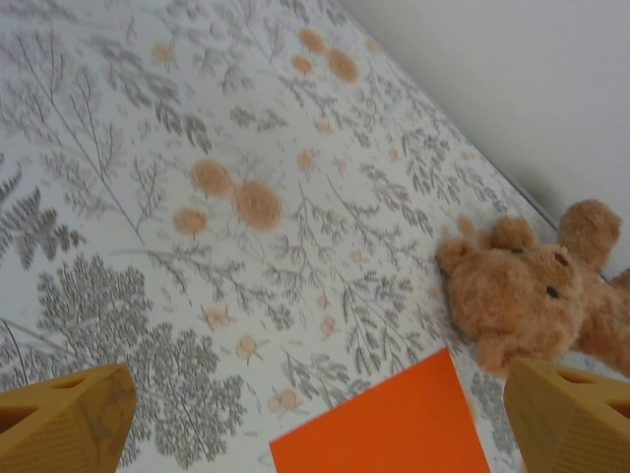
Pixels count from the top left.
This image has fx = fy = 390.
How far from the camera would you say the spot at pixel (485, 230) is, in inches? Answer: roughly 18 in
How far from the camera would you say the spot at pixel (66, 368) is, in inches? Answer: roughly 8 in
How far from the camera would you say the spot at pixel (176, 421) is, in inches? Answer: roughly 9 in
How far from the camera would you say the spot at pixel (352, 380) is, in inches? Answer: roughly 12 in
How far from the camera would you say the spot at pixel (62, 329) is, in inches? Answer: roughly 8 in
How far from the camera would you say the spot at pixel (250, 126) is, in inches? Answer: roughly 13 in
